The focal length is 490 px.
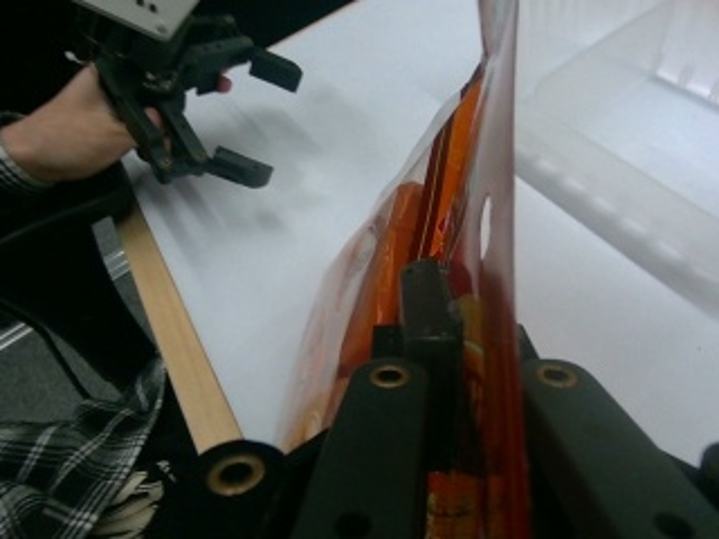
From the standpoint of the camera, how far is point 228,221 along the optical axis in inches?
15.42

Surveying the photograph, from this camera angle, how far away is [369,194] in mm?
371

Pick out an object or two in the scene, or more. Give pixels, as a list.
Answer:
- bag (452, 212)

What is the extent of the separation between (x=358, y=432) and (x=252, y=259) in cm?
31.4

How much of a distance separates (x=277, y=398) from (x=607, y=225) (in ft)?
0.763

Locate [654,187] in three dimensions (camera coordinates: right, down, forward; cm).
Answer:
(16.3, -4.5, 25.6)

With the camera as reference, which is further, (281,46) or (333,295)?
(281,46)

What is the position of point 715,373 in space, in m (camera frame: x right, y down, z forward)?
(0.184, 0.054, 0.237)

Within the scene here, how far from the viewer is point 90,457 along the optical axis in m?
0.369

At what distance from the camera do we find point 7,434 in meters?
0.414

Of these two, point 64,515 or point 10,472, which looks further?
point 10,472

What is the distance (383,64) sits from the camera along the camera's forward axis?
1.494ft

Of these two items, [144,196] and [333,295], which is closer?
[333,295]

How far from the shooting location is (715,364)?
0.784ft

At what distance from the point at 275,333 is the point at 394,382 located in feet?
0.854

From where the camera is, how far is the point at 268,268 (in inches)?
14.00

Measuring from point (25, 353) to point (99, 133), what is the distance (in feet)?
4.287

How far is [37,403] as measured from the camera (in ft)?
4.289
